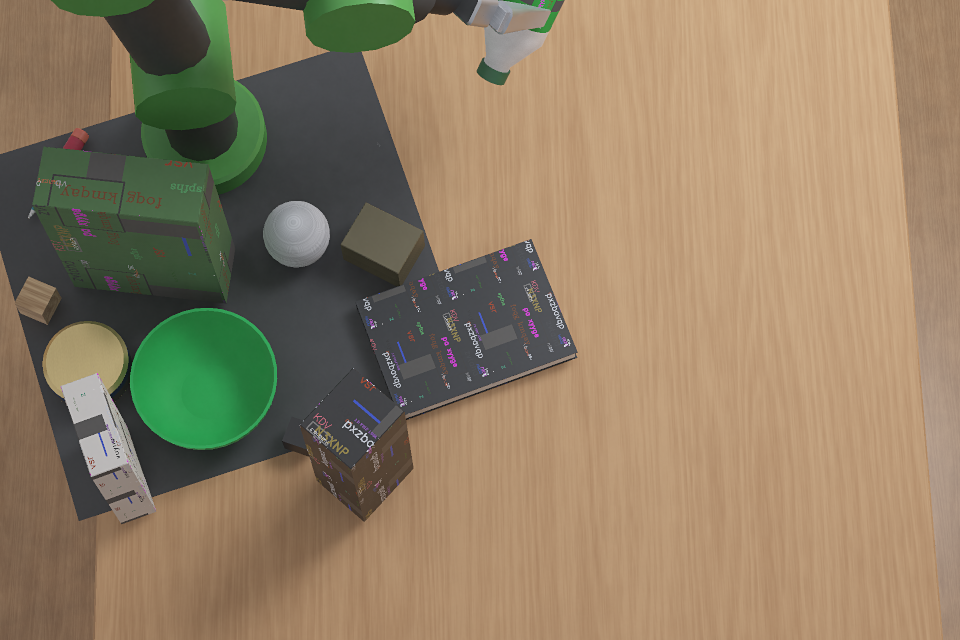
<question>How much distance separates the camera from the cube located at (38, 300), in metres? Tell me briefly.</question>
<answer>Looks like 2.40 metres.</answer>
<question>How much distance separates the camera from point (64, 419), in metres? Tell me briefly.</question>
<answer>Looks like 2.40 metres.</answer>
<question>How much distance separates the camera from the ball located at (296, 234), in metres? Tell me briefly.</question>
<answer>Looks like 2.39 metres.</answer>
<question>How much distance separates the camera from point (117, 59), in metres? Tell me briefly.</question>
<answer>Looks like 2.52 metres.</answer>
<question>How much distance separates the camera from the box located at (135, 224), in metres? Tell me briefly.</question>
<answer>Looks like 2.24 metres.</answer>
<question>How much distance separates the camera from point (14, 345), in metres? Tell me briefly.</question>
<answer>Looks like 3.24 metres.</answer>
